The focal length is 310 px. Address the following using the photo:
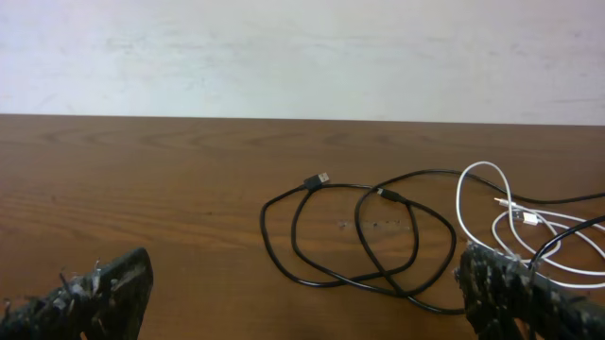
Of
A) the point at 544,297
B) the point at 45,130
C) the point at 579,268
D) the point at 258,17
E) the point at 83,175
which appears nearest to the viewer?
the point at 544,297

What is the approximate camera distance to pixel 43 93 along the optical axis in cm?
63.1

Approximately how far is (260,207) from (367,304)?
0.565 feet

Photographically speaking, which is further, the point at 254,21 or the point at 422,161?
the point at 254,21

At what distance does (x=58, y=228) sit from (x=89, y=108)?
375 mm

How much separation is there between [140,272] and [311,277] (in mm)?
225

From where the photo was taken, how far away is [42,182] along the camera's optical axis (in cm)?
43.6

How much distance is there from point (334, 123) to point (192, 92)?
0.278 m

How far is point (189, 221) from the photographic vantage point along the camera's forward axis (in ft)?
1.186

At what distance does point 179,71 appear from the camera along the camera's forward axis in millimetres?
568

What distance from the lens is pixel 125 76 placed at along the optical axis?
587mm

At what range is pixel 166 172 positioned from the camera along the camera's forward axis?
0.454 m

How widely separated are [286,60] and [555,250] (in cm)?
45.1

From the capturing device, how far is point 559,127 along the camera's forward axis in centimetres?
52.4

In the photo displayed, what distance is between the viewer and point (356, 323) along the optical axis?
252 mm

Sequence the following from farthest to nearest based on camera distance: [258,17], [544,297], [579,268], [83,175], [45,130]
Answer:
[45,130] > [258,17] > [83,175] > [579,268] > [544,297]

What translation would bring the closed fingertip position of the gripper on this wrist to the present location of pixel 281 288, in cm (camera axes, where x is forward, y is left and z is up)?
(18.7, 1.7, -7.6)

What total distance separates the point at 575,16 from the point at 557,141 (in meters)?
0.185

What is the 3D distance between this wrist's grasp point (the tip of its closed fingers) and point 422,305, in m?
0.215

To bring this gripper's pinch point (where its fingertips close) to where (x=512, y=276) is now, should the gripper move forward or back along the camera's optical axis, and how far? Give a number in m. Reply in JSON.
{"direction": "back", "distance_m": 0.020}

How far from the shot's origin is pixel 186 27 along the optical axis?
0.526m

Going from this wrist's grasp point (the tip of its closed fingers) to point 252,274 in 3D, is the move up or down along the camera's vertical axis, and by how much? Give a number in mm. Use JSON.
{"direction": "down", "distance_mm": 67}

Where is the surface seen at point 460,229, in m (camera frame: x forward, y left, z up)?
(0.342, -0.181, -0.068)

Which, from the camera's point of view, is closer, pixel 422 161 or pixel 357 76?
pixel 422 161

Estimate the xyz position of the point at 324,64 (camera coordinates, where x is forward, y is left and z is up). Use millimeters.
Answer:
(527, -43, 179)

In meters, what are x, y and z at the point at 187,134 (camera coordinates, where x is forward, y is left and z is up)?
(0.562, 0.205, 0.063)

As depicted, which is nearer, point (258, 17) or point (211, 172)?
point (211, 172)
